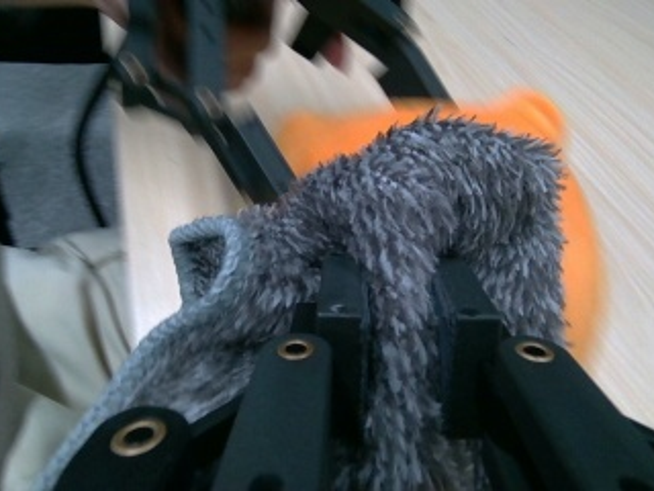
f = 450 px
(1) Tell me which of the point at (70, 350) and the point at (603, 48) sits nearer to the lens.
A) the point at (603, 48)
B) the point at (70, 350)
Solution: B
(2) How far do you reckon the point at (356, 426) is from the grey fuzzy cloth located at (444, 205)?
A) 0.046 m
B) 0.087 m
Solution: A
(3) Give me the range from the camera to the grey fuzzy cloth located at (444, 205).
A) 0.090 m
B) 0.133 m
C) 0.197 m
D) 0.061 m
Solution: A
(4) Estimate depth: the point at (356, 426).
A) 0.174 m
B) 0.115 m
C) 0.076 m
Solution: C
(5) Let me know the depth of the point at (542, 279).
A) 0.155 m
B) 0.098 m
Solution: B
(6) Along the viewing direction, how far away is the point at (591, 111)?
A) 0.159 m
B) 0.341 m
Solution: B
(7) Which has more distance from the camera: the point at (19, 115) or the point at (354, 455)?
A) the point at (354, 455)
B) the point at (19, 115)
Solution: B
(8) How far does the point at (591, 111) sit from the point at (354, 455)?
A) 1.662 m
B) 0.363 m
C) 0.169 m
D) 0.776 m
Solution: B
